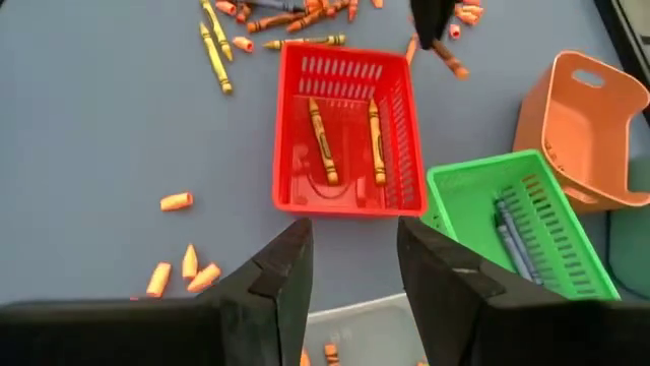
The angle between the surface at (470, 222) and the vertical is 89°.
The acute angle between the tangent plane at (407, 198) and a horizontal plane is 82°.
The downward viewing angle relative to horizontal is 65°.
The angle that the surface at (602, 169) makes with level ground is 78°.
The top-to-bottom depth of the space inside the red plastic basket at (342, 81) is 5.4 centimeters.
